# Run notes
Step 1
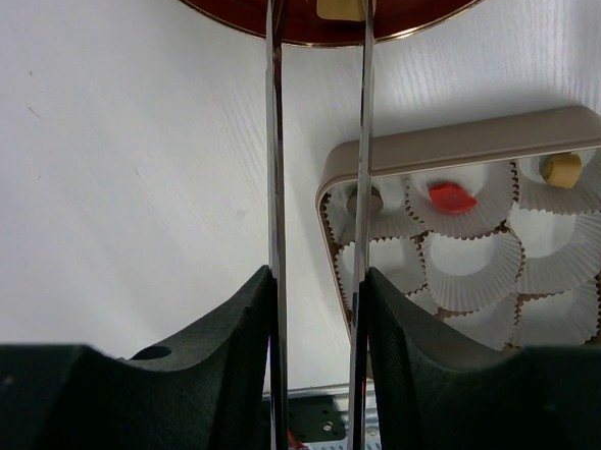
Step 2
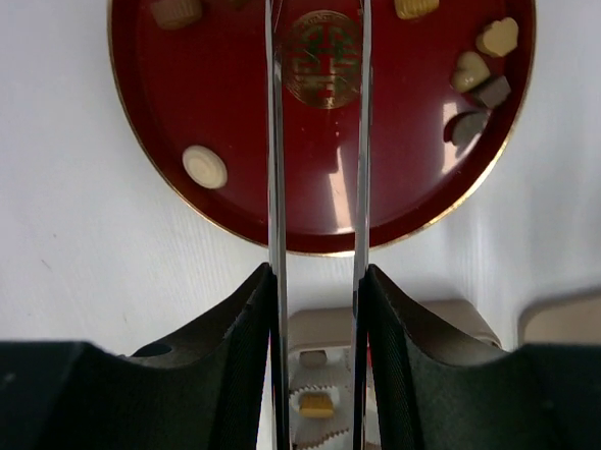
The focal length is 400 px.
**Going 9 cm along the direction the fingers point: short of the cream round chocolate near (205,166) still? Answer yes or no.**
yes

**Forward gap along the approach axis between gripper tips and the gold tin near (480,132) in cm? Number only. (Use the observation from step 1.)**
11.8

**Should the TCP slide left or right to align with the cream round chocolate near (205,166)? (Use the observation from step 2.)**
left

